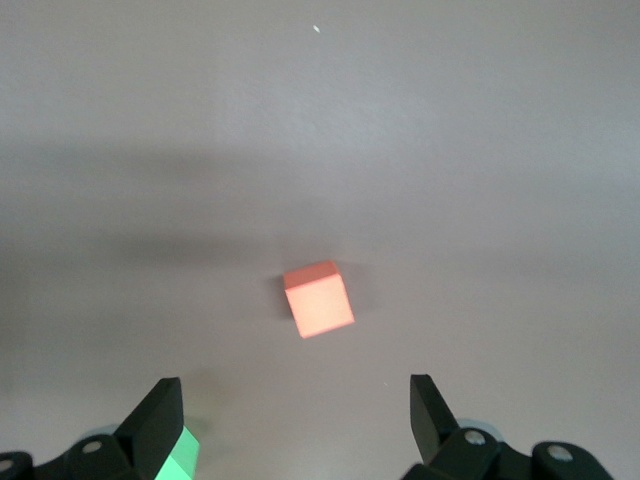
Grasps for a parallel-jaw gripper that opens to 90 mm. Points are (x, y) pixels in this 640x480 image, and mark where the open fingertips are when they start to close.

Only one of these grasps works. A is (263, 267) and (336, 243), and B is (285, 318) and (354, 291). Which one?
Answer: B

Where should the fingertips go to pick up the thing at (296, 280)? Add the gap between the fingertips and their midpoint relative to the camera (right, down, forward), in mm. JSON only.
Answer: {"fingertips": [[283, 307], [350, 285]], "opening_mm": 84, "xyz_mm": [-6, 65, 459]}

